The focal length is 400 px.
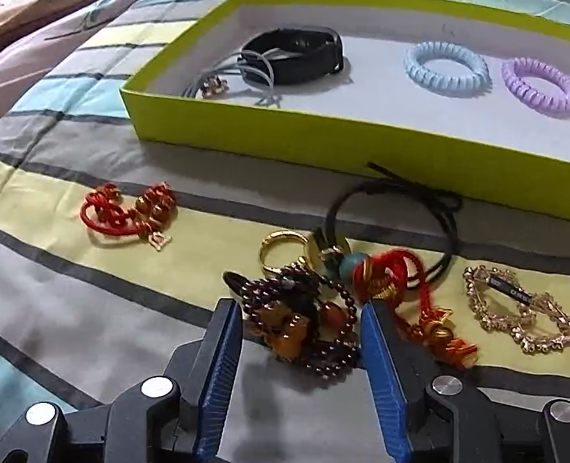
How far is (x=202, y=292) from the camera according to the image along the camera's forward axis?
0.507 feet

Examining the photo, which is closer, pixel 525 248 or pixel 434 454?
pixel 434 454

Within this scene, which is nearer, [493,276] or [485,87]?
[493,276]

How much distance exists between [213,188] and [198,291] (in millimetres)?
54

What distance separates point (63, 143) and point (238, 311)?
0.195 m

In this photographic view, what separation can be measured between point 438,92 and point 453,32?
7.2 centimetres

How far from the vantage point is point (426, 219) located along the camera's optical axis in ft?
0.519

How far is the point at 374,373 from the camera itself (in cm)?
9.8

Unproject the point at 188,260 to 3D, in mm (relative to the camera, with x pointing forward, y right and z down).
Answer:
(164, -41, 12)

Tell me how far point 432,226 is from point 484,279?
0.032 meters

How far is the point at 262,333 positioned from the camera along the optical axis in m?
0.126

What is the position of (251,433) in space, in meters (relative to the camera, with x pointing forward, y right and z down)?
(0.119, -0.011, 0.067)

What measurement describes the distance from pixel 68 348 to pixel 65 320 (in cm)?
1.4

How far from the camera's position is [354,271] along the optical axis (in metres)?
0.137

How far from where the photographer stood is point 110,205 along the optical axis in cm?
17.9

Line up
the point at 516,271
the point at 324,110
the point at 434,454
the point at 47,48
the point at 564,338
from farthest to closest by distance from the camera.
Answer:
1. the point at 47,48
2. the point at 324,110
3. the point at 516,271
4. the point at 564,338
5. the point at 434,454

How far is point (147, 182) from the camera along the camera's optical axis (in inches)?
7.74

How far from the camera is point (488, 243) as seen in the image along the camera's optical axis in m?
0.146

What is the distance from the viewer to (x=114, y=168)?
0.681ft

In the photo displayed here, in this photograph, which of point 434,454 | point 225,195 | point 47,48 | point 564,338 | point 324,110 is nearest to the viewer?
point 434,454

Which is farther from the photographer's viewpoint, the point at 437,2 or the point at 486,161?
the point at 437,2

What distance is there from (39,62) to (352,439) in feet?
2.197

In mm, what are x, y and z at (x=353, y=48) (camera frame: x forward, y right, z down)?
(245, 46, -123)
